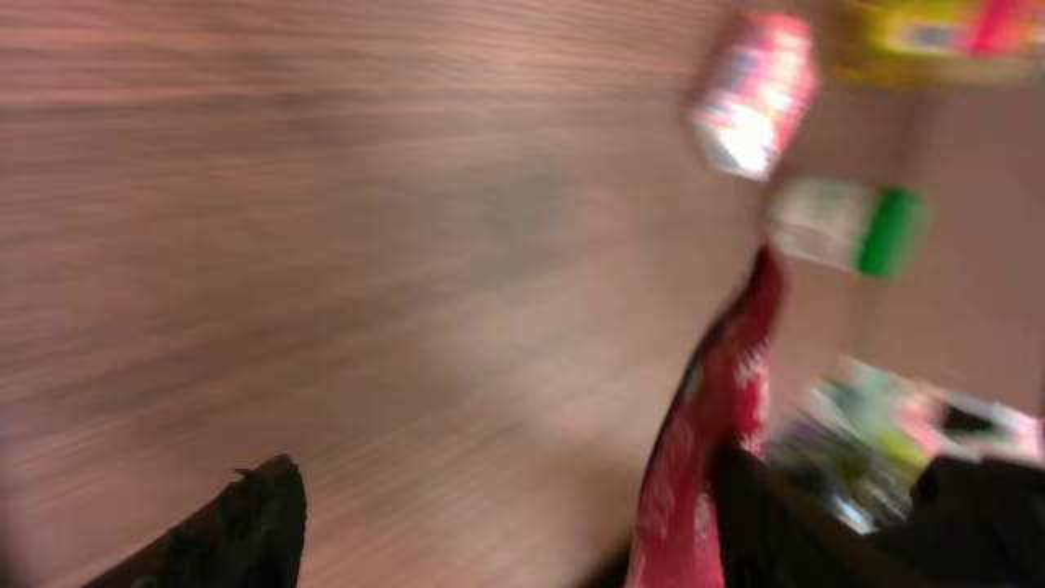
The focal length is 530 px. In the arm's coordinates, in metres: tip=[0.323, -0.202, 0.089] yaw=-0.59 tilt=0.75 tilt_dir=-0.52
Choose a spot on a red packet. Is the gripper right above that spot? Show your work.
Red packet: at (715, 414)
Where the gripper would land: (292, 302)
Error right in the picture ≈ 0.027 m
Error up in the picture ≈ 0.013 m, ignoring height (the point only appears below the landing spot because of the viewpoint)
Picture right, in the arm's axes = (cos(yaw), sin(yaw)) = (cos(-0.59), sin(-0.59)) = (0.831, -0.556)
Picture up, in the arm's axes = (-sin(yaw), cos(yaw)) = (0.556, 0.831)
Move = error right × picture right + error up × picture up = 0.027 × (0.831, -0.556) + 0.013 × (0.556, 0.831) = (0.030, -0.004) m
New position = tip + move = (0.323, -0.202) + (0.030, -0.004) = (0.353, -0.206) m
Distance to move = √(0.030² + (-0.004)²) = 0.030 m
Lined up (within 0.02 m)? 0.030 ≥ 0.02, so no
